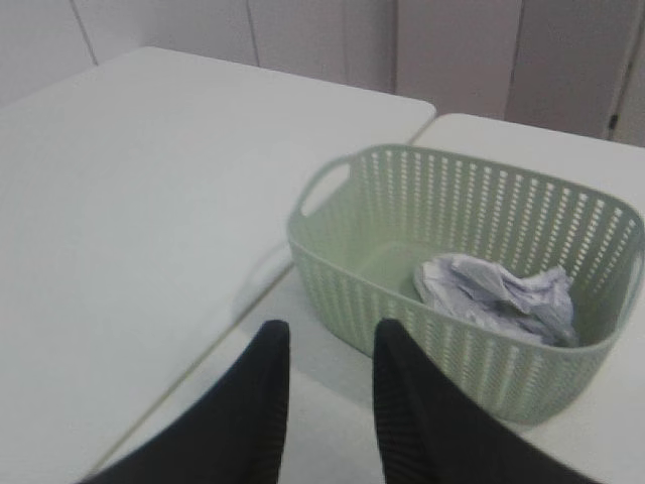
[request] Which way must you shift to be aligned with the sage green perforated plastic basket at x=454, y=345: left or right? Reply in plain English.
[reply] In this image, the sage green perforated plastic basket at x=454, y=345 sits on the gripper's right.
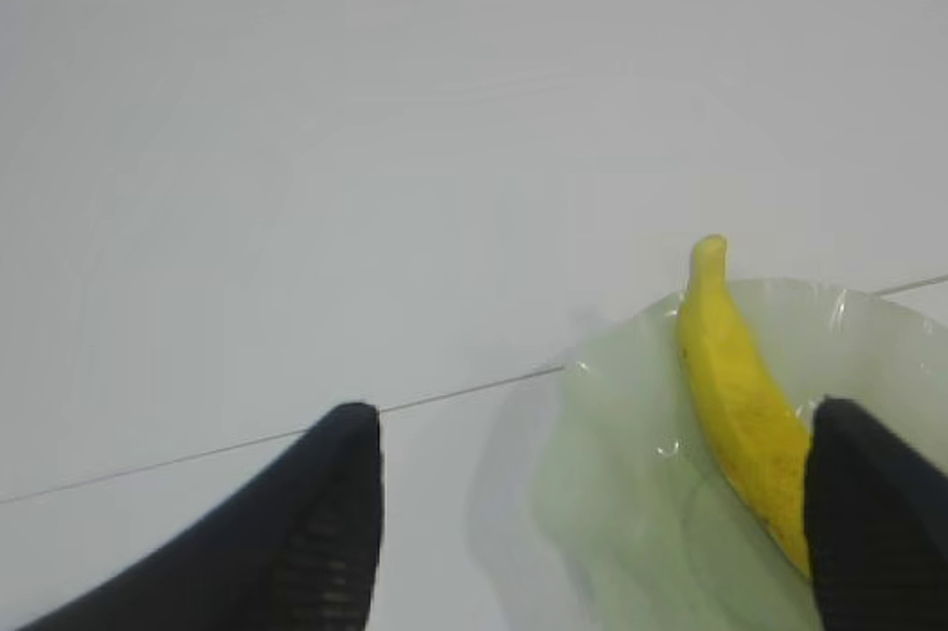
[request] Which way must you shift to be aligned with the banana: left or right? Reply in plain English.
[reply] In this image, the banana sits on the gripper's right.
